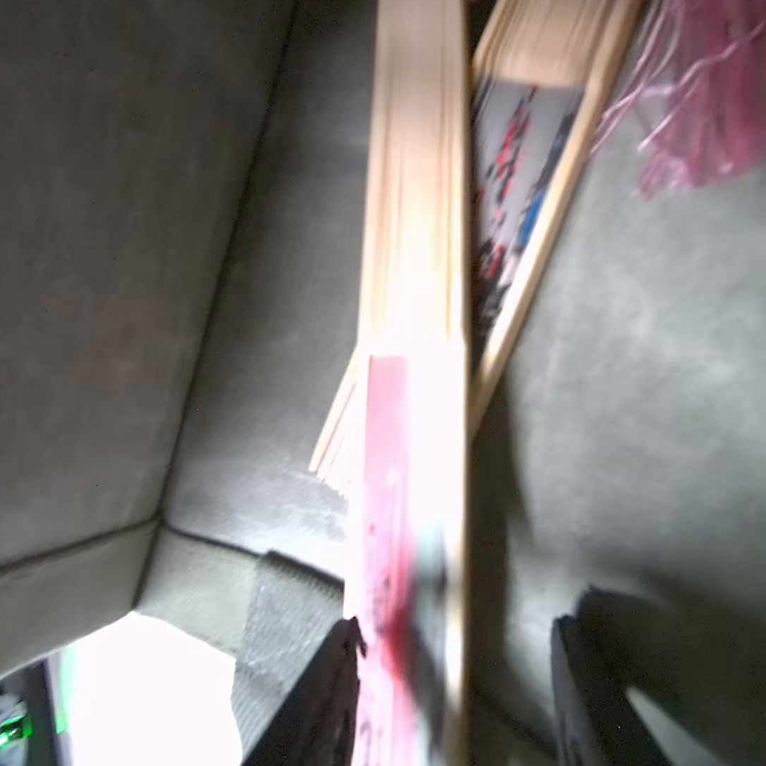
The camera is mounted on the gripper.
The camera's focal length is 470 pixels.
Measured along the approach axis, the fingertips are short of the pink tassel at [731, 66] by 36mm.
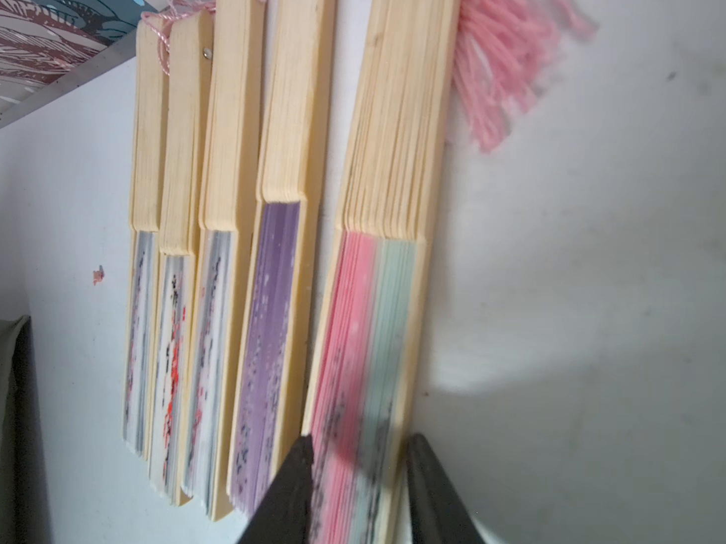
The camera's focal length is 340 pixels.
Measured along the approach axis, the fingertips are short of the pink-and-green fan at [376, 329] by 17mm.
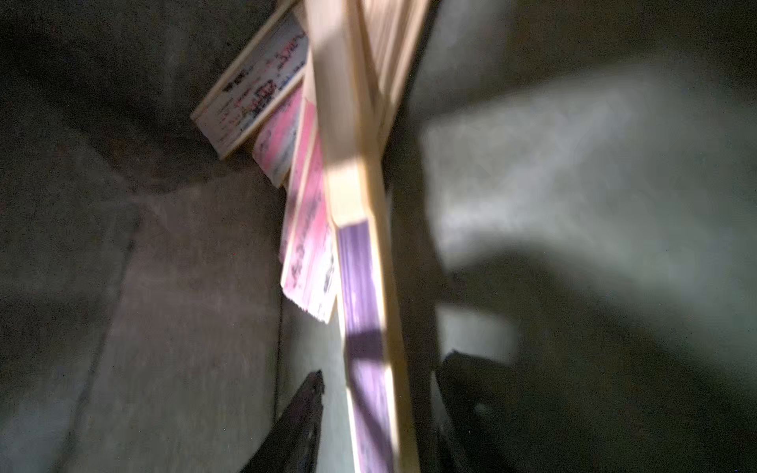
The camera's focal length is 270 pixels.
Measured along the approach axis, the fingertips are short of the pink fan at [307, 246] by 68mm.
